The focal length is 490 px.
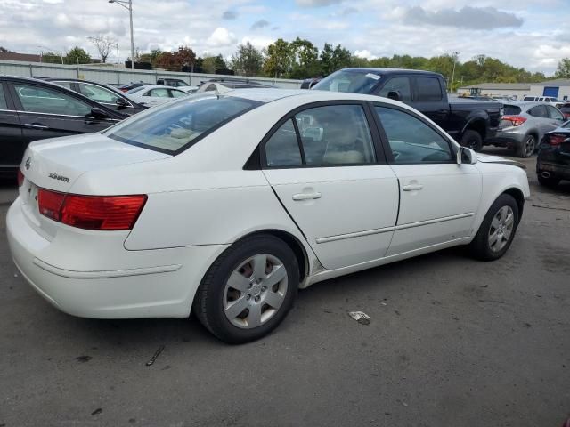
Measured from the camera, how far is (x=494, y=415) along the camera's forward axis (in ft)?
8.50

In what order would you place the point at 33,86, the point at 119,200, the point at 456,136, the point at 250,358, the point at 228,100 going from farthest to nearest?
the point at 456,136 → the point at 33,86 → the point at 228,100 → the point at 250,358 → the point at 119,200

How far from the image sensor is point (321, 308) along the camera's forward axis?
12.2 feet

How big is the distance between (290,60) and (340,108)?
67.2 metres

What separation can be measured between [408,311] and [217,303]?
1.60m

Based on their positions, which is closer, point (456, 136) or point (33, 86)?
point (33, 86)

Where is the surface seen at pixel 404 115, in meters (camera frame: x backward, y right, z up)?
(-4.03, 0.99, 0.81)

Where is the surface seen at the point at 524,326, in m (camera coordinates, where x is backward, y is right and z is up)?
(-3.60, 1.76, -0.83)

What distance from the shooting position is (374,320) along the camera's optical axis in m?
3.55

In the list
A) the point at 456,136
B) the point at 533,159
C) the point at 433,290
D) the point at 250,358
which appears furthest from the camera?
the point at 533,159

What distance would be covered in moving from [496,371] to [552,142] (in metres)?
7.05

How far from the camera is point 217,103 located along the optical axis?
3.50m

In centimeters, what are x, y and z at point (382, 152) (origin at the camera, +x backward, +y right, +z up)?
(-372, 74, 46)

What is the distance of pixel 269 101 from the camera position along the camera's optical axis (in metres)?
3.31

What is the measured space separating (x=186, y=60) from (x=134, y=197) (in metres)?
77.6

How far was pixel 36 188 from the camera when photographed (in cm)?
286

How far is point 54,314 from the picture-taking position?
11.0ft

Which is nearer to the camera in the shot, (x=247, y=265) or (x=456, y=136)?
(x=247, y=265)

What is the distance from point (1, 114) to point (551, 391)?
6798mm

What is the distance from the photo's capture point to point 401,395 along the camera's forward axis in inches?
106

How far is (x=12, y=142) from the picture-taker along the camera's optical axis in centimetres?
650

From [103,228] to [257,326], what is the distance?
1.18 meters
